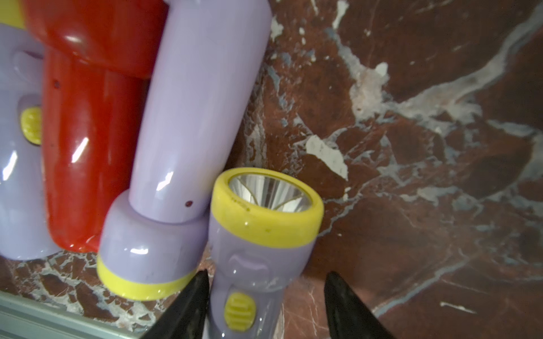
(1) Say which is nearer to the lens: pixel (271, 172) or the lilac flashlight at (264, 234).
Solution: The lilac flashlight at (264, 234).
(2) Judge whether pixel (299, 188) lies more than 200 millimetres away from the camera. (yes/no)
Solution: No.
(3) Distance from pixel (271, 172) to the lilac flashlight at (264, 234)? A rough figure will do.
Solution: 41 millimetres.
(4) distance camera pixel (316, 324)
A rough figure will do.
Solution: 121 millimetres.
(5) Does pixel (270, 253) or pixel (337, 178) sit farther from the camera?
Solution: Pixel (337, 178).
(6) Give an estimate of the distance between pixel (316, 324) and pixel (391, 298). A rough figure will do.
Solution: 47 millimetres.
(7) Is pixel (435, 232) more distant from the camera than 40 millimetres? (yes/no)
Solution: Yes.
